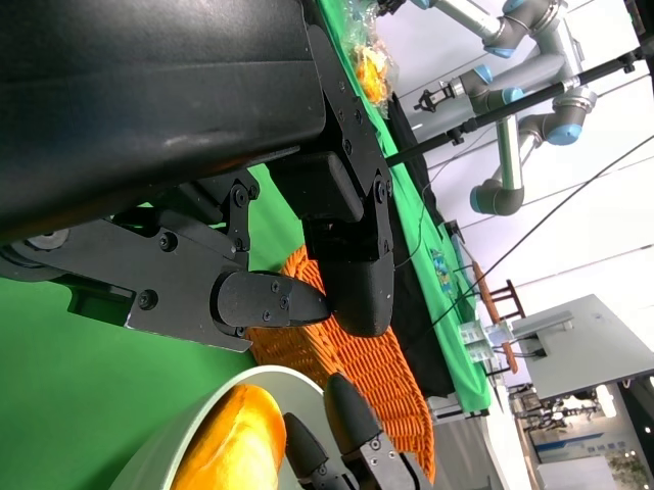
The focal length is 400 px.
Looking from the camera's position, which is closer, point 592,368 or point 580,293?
point 592,368

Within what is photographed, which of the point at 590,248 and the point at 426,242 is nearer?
the point at 426,242

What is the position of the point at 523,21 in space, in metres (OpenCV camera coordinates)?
(0.666, -0.785, 1.387)

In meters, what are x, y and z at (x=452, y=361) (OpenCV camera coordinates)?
(0.298, 0.291, 1.003)

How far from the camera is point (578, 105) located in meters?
1.441

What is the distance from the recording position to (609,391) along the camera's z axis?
14.358 ft

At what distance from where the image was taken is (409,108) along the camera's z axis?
141.7 centimetres

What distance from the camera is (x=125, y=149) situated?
6.1 centimetres

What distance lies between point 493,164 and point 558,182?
30.8 cm

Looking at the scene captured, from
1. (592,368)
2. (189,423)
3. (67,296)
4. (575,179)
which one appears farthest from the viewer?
(575,179)

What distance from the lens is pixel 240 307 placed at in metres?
0.120

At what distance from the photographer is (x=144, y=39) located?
2.46 inches

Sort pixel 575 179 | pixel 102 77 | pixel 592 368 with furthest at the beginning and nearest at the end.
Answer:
pixel 575 179 → pixel 592 368 → pixel 102 77

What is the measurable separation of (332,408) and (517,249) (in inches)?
78.35

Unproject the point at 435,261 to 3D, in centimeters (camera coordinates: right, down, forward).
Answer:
(26.8, 4.2, 105.2)

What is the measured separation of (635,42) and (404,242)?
132.5 cm

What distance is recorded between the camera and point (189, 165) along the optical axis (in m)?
0.072

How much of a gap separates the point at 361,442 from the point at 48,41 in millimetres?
189

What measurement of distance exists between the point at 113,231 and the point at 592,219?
2.171m

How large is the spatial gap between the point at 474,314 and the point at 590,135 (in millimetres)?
1094

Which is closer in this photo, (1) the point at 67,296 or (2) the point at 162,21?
(2) the point at 162,21

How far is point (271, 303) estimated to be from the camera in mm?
132

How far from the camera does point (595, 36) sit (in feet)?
4.843
